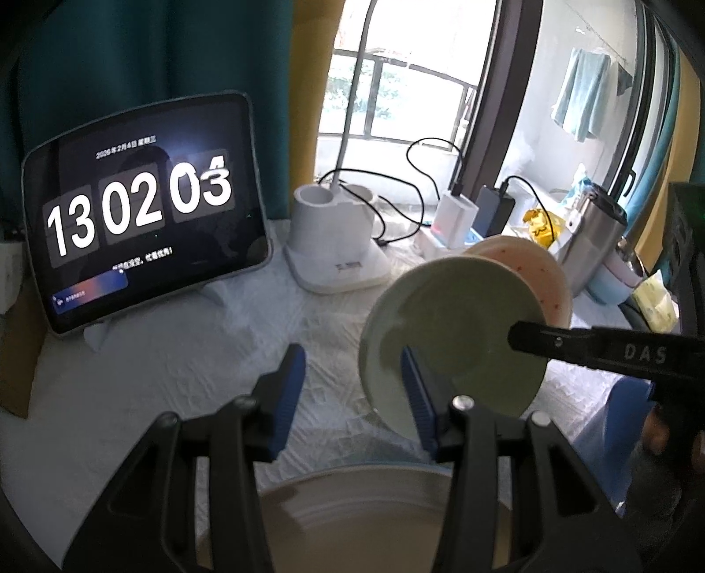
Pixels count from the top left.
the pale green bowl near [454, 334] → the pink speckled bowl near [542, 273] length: 0.081 m
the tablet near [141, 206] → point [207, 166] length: 0.069 m
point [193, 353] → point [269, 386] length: 0.132 m
